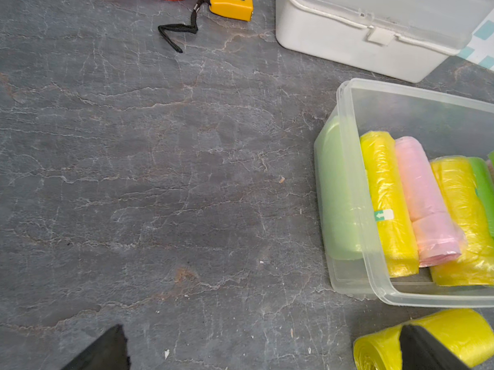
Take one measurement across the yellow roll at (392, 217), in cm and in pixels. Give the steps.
Real size ≈ 14.7 cm
Edges: (374, 131), (405, 275)
Size in pixels = √((405 - 374)² + (275 - 131)²) = 147 px
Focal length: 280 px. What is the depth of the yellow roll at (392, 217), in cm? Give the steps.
Depth = focal length · real size / size in pixels = 280 · 14.7 / 147 = 28.0 cm
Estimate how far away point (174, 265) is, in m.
0.251
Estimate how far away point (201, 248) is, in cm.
26.4
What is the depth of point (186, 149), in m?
0.297
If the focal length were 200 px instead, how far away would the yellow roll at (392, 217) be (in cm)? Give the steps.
Depth = focal length · real size / size in pixels = 200 · 14.7 / 147 = 20.0 cm
